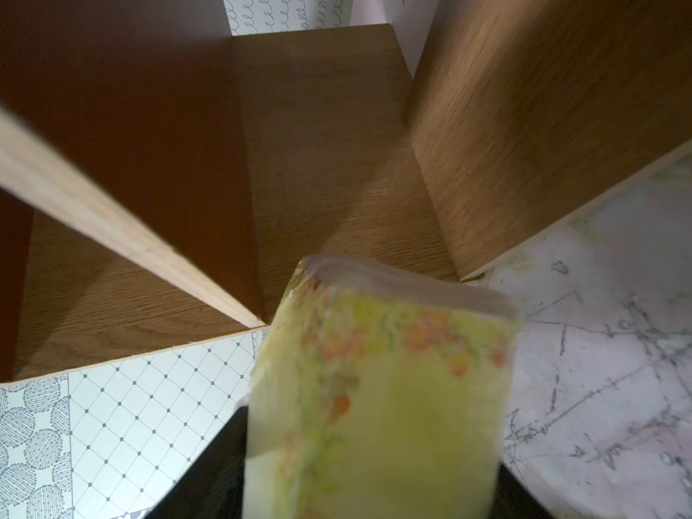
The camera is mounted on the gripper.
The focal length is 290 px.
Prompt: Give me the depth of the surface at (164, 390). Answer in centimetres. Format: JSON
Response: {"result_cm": 55.8}

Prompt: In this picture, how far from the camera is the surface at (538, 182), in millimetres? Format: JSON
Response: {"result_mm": 134}

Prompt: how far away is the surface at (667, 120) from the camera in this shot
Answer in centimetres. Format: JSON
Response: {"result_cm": 8.7}

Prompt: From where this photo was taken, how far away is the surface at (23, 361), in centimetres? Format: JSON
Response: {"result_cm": 17.6}

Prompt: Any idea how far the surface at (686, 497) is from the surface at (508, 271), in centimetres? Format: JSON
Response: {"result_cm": 11.4}

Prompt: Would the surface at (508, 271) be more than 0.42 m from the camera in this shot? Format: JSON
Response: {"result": false}

